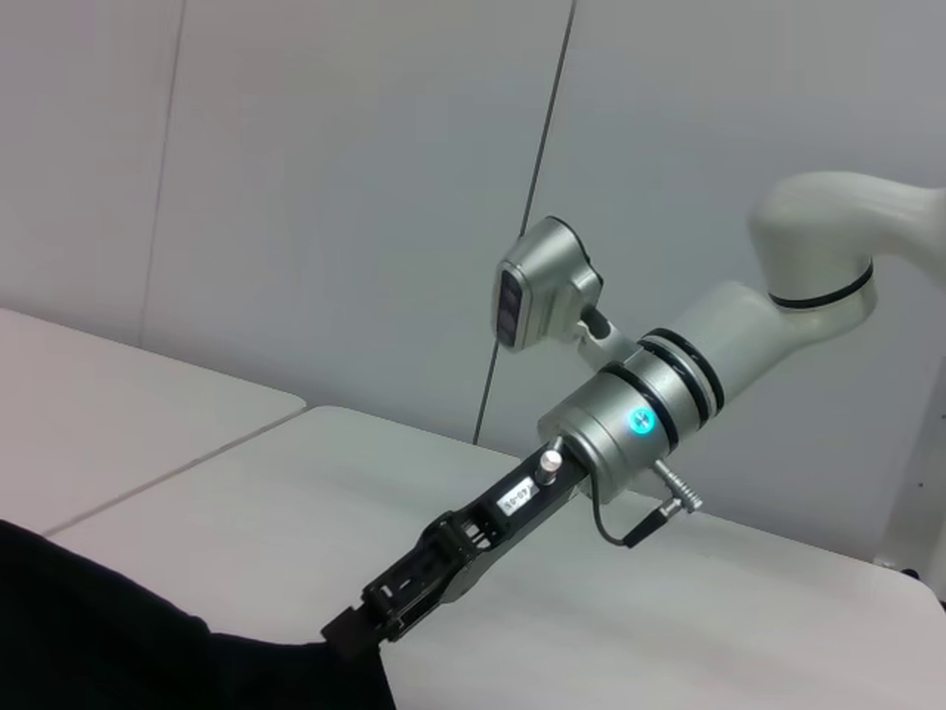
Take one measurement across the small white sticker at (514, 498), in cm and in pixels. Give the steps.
Real size ≈ 2.1 cm
Endpoints: (502, 509), (534, 482)
Size in the image = √((534 - 502)² + (509 - 482)²) = 42 px
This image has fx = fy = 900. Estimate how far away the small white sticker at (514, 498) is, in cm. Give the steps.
Depth = focal length · real size / size in the image = 900 · 2.1 / 42 = 45.0 cm
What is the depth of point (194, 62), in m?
0.895
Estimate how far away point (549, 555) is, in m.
0.666
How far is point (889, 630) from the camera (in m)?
0.663
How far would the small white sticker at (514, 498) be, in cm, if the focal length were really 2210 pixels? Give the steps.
Depth = focal length · real size / size in the image = 2210 · 2.1 / 42 = 110.5 cm
